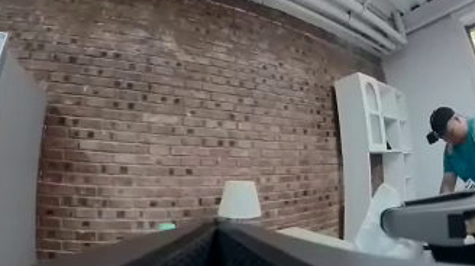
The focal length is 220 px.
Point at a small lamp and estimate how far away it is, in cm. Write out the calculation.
Position in the image: (238, 198)
Endpoints: (222, 200), (258, 200)
Size in pixels = 258 - 222 = 36 px
Real size: about 16.9 cm
Distance = focal length * real size / size in pixels = 220 * 16.9 / 36 = 103.3 cm
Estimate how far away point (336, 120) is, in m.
1.816
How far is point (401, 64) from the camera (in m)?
2.227
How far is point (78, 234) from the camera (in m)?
0.900
